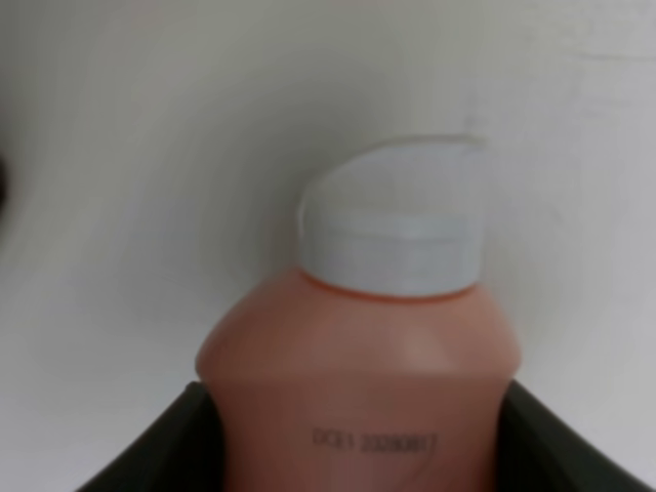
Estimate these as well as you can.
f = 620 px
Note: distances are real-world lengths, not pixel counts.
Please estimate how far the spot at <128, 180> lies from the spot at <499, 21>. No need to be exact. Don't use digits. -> three inches
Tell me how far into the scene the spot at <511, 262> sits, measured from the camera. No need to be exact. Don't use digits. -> five inches
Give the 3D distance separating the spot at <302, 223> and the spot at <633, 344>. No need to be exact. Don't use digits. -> three inches
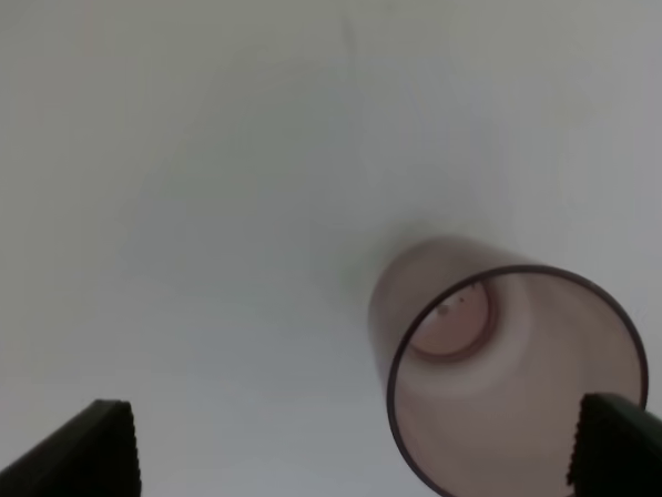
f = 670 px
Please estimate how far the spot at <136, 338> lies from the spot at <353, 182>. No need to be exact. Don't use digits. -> four inches
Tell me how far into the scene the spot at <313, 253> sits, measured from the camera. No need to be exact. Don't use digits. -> ten inches
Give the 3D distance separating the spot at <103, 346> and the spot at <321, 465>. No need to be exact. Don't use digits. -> four inches
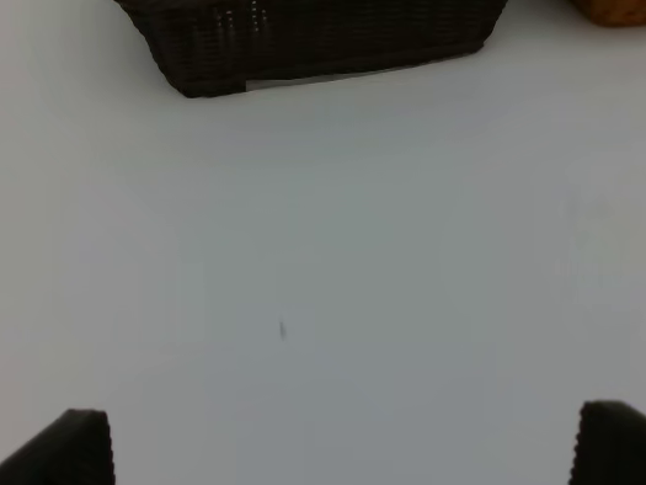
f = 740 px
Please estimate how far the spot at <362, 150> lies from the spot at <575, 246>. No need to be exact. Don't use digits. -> six inches
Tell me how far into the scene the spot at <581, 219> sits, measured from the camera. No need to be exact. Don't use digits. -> eighteen inches
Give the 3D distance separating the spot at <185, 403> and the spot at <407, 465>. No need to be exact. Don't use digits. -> five inches
